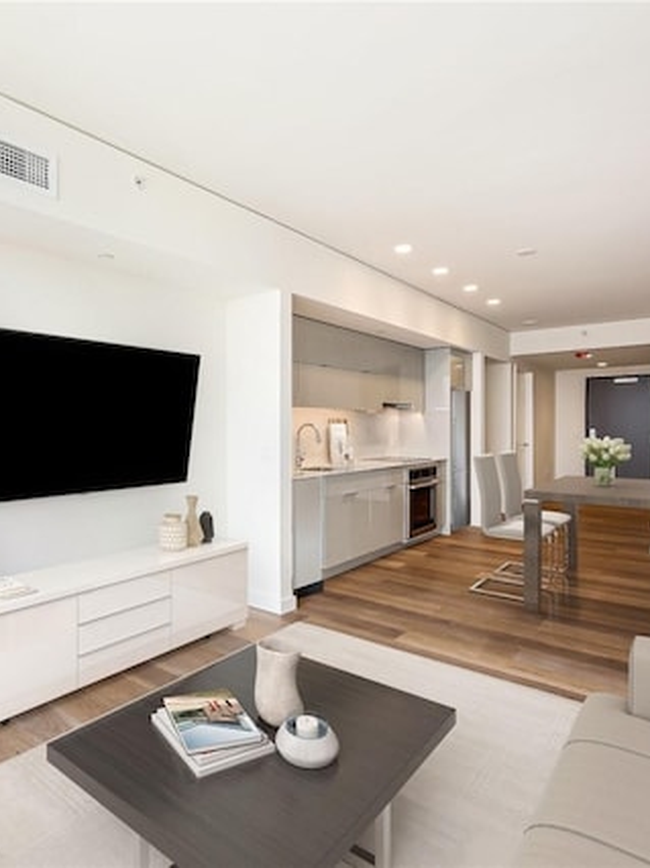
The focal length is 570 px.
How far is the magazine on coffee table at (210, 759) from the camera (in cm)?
159.3
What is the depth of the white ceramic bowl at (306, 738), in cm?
157.1
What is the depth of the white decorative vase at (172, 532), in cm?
346.3
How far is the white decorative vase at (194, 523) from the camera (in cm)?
360.0
